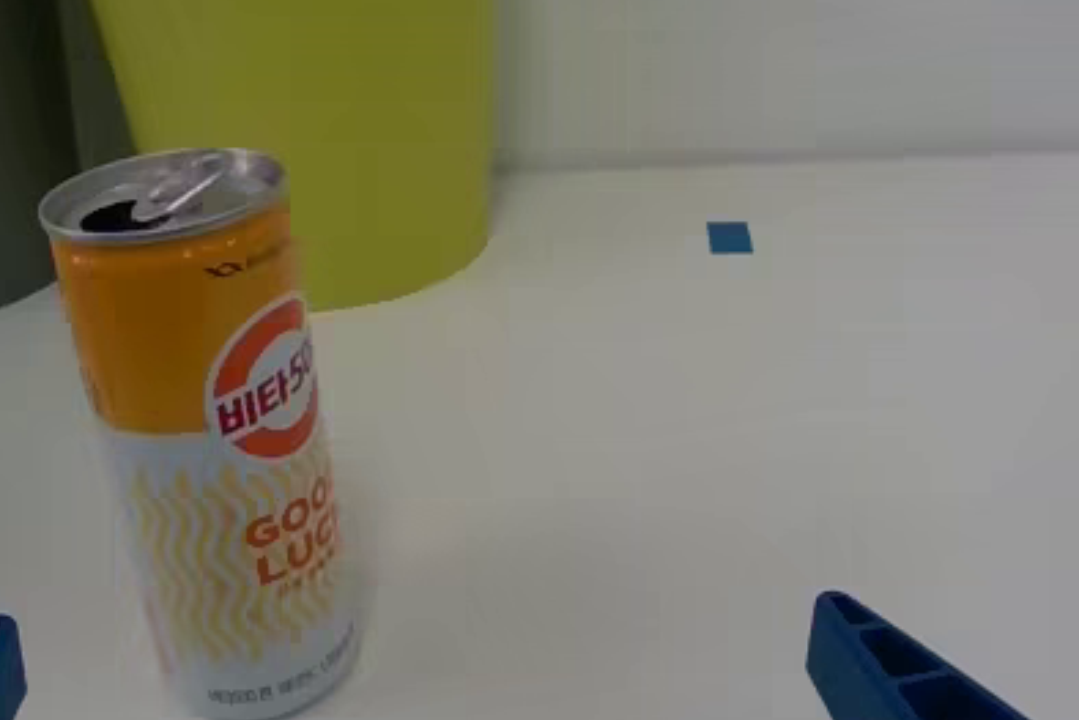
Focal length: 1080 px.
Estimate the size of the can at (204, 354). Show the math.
Actual span ≈ 13.6 cm
Edges: (151, 155), (299, 707)
Span in pixels = √((299 - 151)² + (707 - 155)²) = 571 px
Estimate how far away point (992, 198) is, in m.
0.518
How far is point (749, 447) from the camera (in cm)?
35.0
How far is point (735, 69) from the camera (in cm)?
57.2
